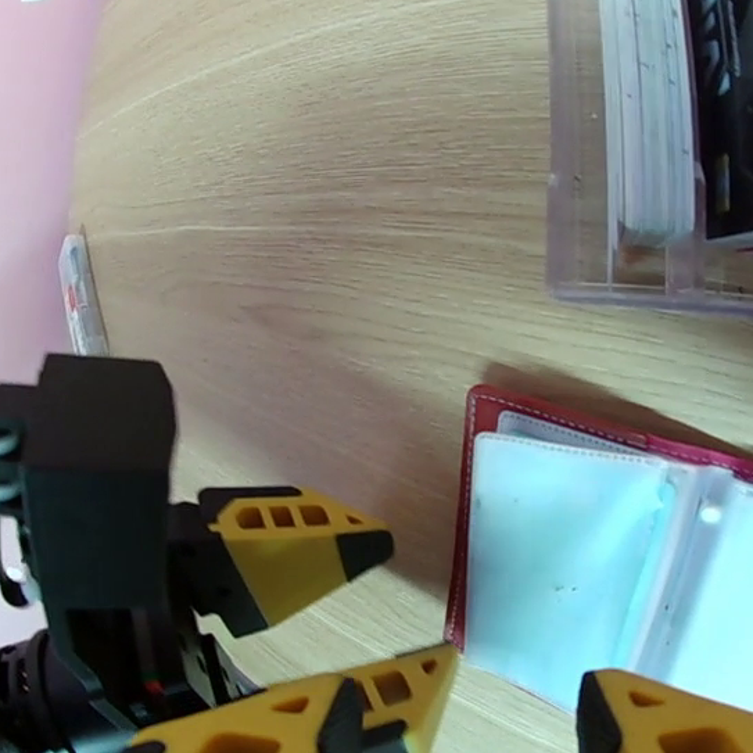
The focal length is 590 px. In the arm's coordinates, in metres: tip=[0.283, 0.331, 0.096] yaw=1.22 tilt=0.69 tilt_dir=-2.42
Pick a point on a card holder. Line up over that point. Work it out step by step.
Card holder: pixel (707, 599)
Spot straight below the gripper: (637, 547)
Error right in the image ≈ 0.022 m
Error up in the image ≈ -0.013 m
Image right, in the arm's axes = (cos(yaw), sin(yaw)) = (cos(1.22), sin(1.22)) = (0.344, 0.939)
Image up, in the arm's axes = (-sin(yaw), cos(yaw)) = (-0.939, 0.344)
Move = error right × image right + error up × image up = 0.022 × (0.344, 0.939) + (-0.013) × (-0.939, 0.344) = (0.020, 0.016) m
Target = tip + move = (0.283, 0.331) + (0.020, 0.016) = (0.303, 0.347) m
Length of the move = √(0.020² + 0.016²) = 0.026 m
Lined up before moving (within 0.02 m)? 0.026 ≥ 0.02, so no
